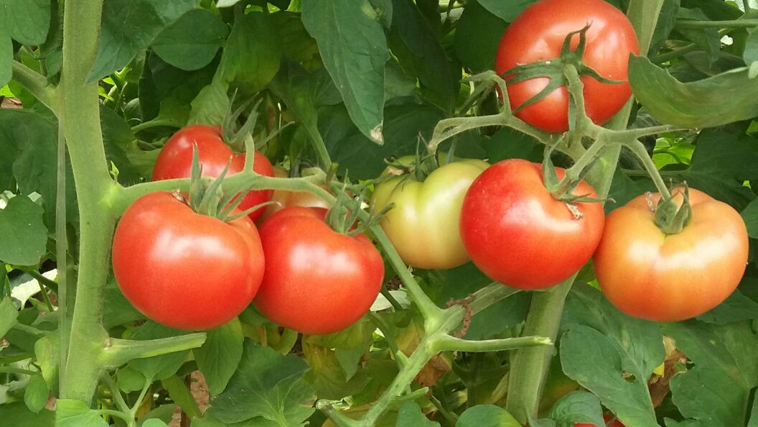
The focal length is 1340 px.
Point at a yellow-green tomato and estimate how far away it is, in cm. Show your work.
Position in the image: (428, 214)
Opposite edges: (407, 263), (454, 160)
Span in pixels = sqrt((454 - 407)^2 + (263 - 160)^2) = 113 px
Real span: about 5.6 cm
Depth = focal length * real span / span in pixels = 1340 * 5.6 / 113 = 66.4 cm
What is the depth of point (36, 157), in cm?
71.5
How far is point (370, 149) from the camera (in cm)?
73.6
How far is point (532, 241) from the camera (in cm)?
61.8
